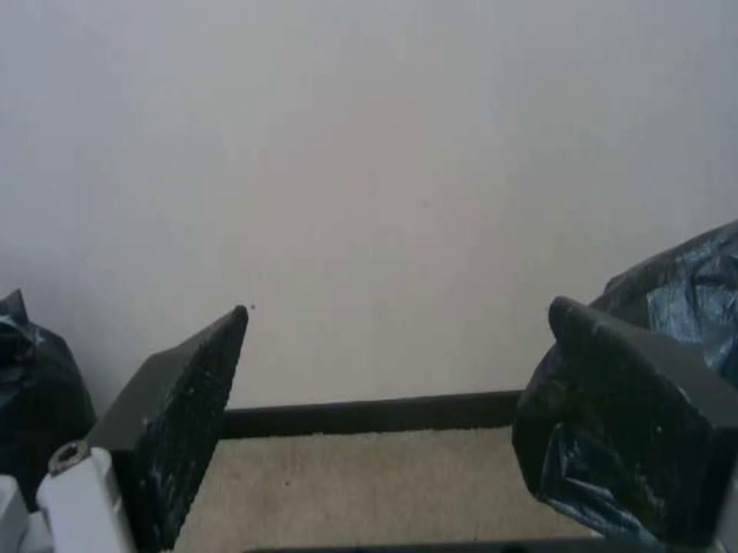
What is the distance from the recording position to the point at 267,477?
676 millimetres

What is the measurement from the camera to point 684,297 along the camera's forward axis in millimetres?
207

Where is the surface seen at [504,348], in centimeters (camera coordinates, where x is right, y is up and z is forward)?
(25.1, -9.4, 68.2)

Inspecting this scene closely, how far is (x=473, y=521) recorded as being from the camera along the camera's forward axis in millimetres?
545

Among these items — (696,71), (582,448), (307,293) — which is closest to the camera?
(582,448)

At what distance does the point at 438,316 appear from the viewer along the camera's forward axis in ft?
2.257

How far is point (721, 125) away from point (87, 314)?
46.71 inches

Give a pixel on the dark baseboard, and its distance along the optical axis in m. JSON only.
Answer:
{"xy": [369, 413], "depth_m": 0.773}

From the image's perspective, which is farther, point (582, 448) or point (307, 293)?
point (307, 293)

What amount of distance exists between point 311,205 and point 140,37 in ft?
1.178

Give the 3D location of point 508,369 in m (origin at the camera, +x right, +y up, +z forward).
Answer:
(0.262, -0.124, 0.692)

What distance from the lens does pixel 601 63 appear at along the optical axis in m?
0.529

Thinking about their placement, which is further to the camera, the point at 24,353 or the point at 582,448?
the point at 24,353

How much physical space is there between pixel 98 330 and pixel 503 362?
86.0 centimetres

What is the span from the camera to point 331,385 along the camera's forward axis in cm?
77.4

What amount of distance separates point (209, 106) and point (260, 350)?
36.4 cm

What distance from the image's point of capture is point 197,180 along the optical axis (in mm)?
683

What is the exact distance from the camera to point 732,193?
0.552 meters
